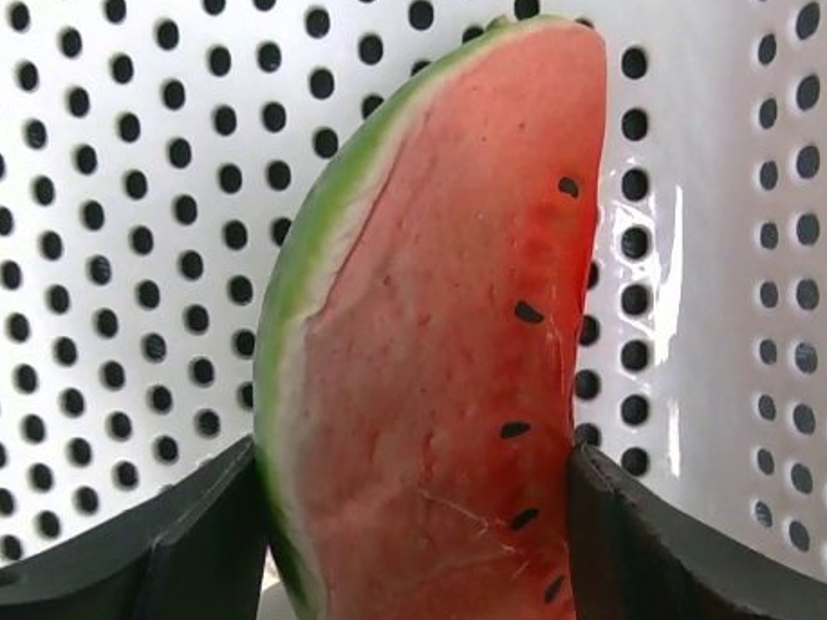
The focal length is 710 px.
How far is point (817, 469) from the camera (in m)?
0.123
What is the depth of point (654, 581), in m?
0.091
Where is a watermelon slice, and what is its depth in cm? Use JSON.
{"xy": [427, 290], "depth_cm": 11.2}
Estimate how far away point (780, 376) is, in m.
0.132
